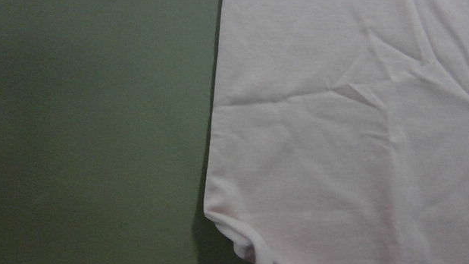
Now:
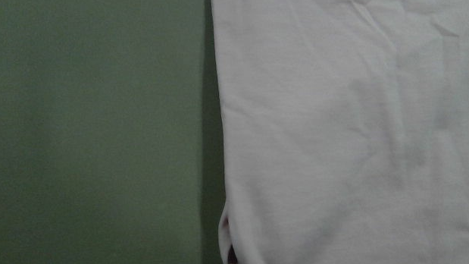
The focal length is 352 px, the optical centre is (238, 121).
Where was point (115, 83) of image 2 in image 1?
out of view
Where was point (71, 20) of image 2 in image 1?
out of view
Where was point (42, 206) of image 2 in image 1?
out of view
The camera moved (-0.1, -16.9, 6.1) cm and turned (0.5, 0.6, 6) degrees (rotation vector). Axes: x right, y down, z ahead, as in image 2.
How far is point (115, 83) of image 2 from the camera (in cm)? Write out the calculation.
Same point in image 1: out of view, so can't triangulate
Estimated depth: about 18.2 cm
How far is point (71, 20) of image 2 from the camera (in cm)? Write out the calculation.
Same point in image 1: out of view, so can't triangulate
Estimated depth: about 18.7 cm
